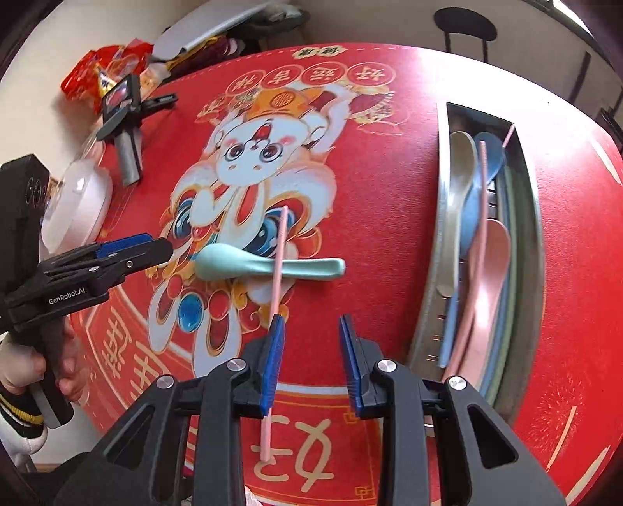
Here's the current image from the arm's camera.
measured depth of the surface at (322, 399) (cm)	16.2
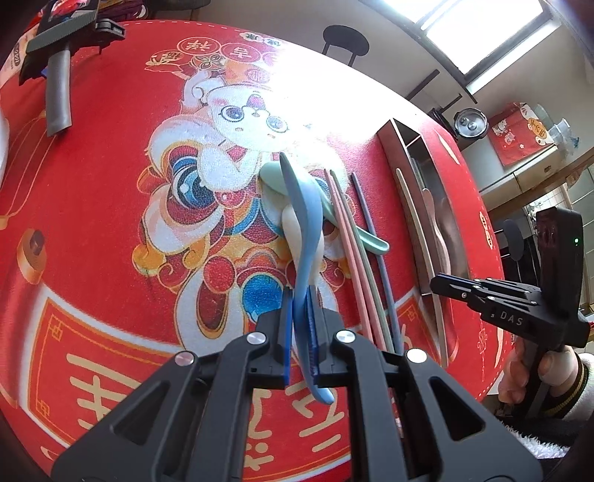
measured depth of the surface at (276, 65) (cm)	30.0
